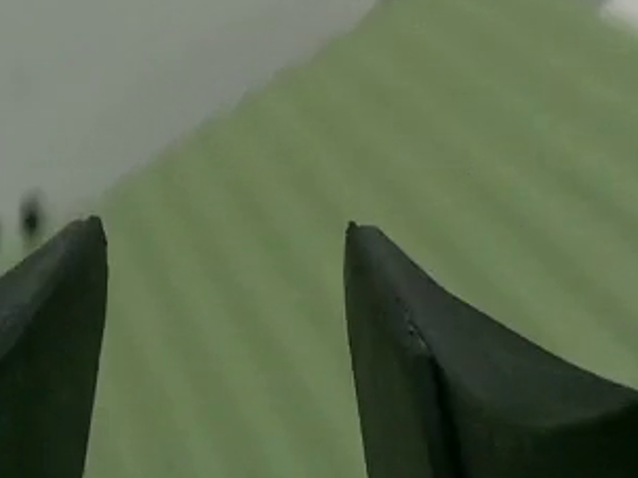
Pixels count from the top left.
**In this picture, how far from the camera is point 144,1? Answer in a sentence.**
I'd estimate 68.0 centimeters.

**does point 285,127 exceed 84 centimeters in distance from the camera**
No

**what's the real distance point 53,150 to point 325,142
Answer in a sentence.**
They're about 37.1 centimeters apart.

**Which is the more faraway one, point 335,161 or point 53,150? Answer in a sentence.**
I'd go with point 53,150.

